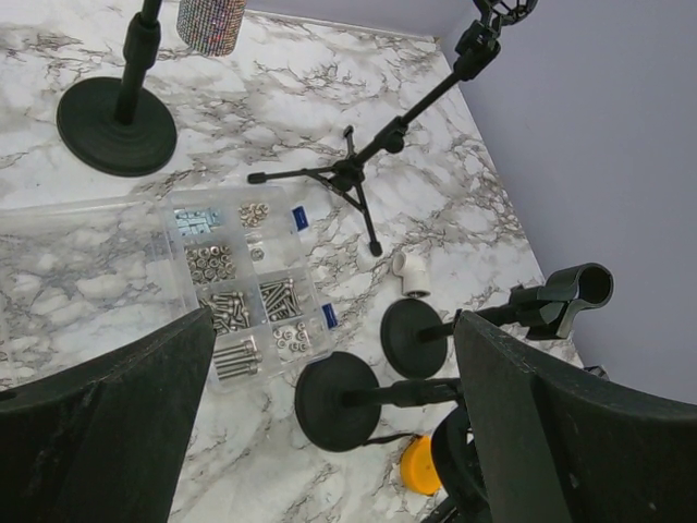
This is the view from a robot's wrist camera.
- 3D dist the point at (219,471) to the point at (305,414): 10 cm
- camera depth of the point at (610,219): 75 cm
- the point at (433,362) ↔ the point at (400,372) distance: 6 cm
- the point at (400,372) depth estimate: 55 cm
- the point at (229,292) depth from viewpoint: 44 cm
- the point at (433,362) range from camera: 58 cm
